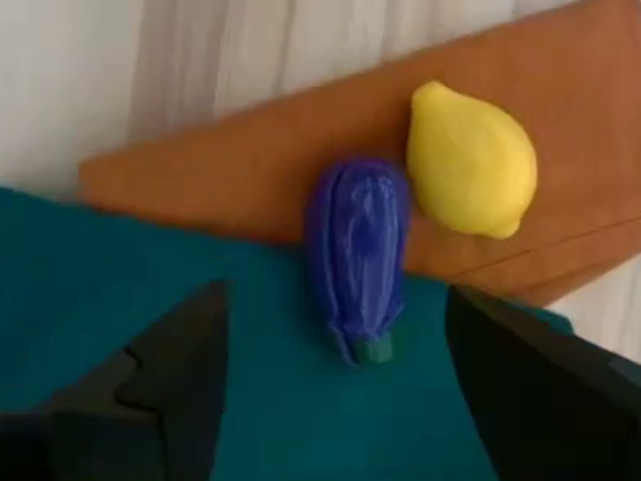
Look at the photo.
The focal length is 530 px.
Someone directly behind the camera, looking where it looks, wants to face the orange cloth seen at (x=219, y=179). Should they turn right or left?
left
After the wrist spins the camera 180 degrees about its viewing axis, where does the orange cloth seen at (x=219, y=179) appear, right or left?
right
